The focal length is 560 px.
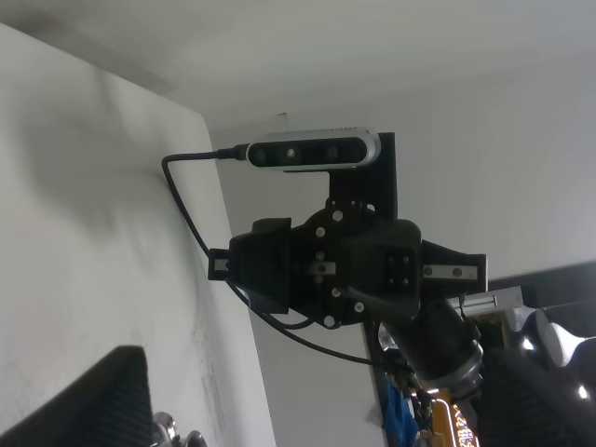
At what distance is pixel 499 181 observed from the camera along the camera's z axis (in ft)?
2.71

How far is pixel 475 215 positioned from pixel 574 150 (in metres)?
0.16

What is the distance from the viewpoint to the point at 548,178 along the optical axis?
82.3 cm

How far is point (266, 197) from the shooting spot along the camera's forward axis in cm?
85.1

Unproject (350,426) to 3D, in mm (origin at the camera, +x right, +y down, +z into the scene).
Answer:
(75, 310, 884)

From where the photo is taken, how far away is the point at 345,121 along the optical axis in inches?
32.39

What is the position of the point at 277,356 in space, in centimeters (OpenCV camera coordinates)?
(-4.0, 20.0, 88.0)

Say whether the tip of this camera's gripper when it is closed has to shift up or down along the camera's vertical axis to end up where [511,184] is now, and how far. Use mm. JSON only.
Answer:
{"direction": "up", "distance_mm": 92}

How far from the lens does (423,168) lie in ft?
2.71

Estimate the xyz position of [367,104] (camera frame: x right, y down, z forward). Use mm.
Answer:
(93, -177, 816)

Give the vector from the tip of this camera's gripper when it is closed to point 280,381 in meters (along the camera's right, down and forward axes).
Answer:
(-0.038, 0.211, 0.762)

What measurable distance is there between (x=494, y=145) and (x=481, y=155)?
2.3 cm

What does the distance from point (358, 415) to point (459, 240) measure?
12.28 inches

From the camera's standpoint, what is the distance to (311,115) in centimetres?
82.4

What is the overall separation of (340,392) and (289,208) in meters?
0.30

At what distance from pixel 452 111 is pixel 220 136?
34.2cm

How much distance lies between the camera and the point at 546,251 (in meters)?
0.84

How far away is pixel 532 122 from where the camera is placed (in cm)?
81.0

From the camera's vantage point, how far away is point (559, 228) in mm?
832

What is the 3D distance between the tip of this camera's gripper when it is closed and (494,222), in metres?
0.77

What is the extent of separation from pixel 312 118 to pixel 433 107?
17.4cm
